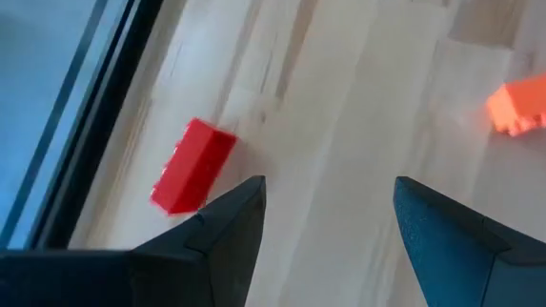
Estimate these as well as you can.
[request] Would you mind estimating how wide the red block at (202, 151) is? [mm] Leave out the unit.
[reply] 33
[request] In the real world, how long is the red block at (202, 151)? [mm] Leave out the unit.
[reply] 62
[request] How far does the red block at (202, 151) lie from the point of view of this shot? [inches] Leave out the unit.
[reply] 7.8
